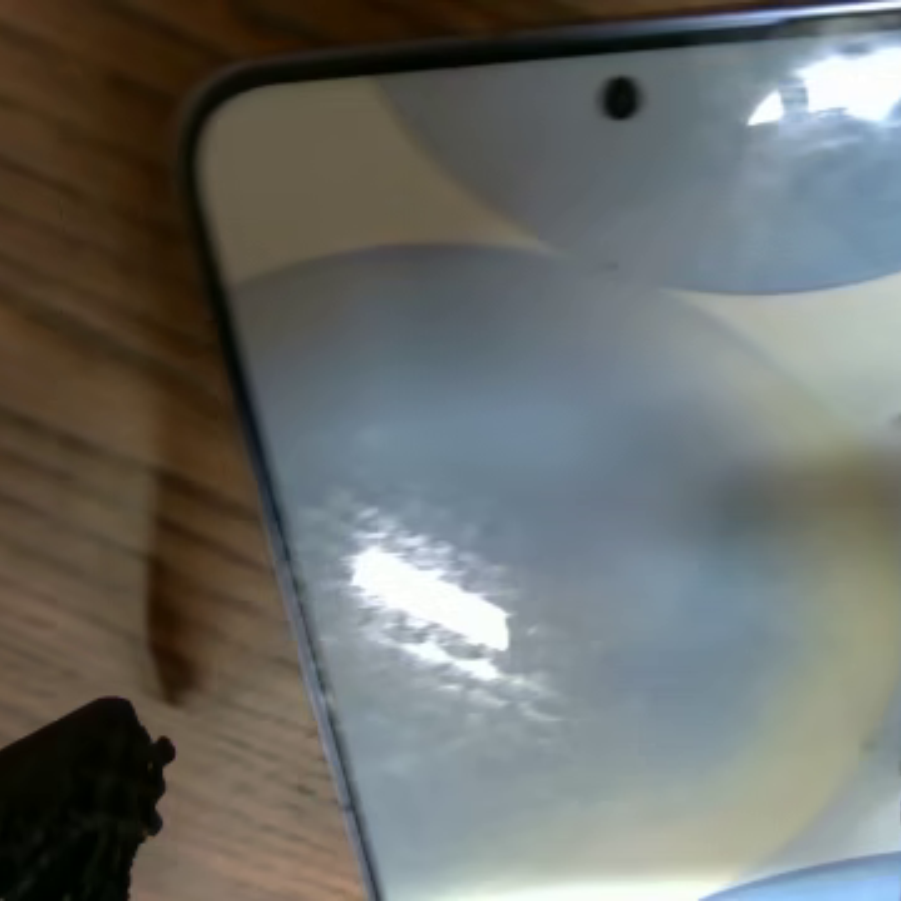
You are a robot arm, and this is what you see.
[request] Give the end-effector-frame move to the phone at (629,261), all three parts.
[reply] 0.9 cm to the right, 5.5 cm up and 0.4 cm forward
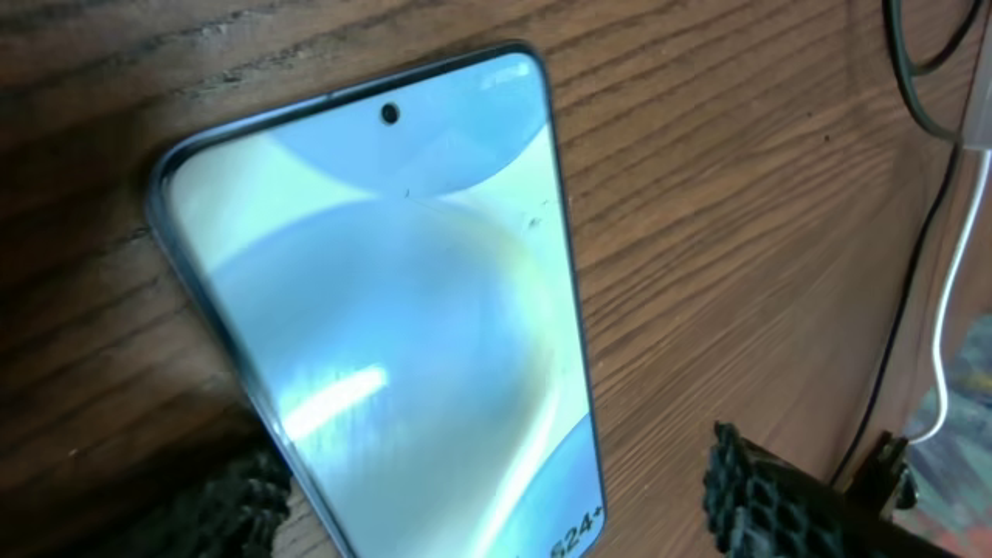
[request] Give the end-effector-frame move to the phone at (360,216), all three parts.
[reply] 2.4 cm to the left, 4.3 cm up and 1.5 cm forward
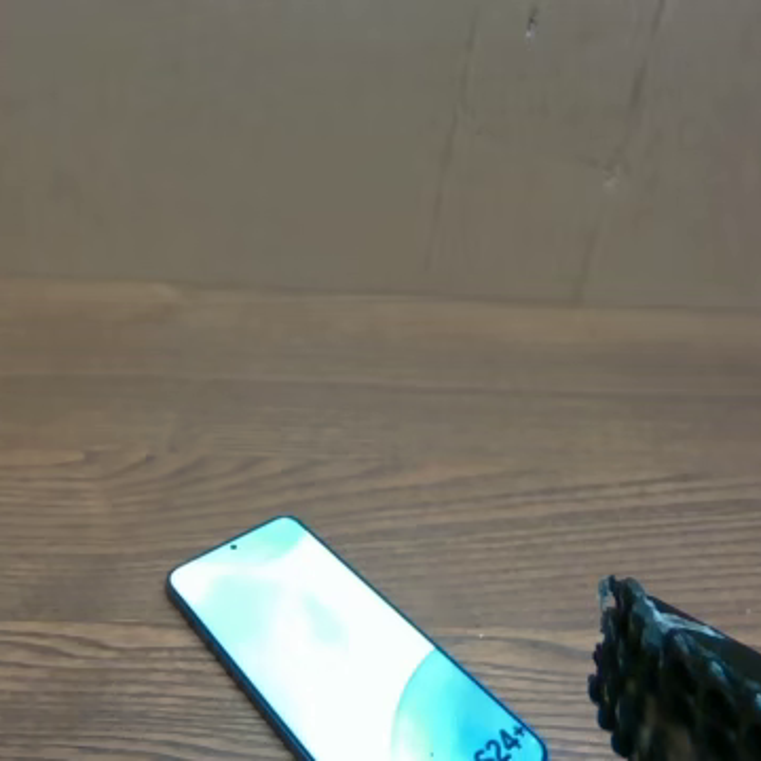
[request] Give the end-effector-frame move to the phone at (362,694), all three parts.
[reply] 3.1 cm to the right, 15.2 cm down and 11.4 cm forward
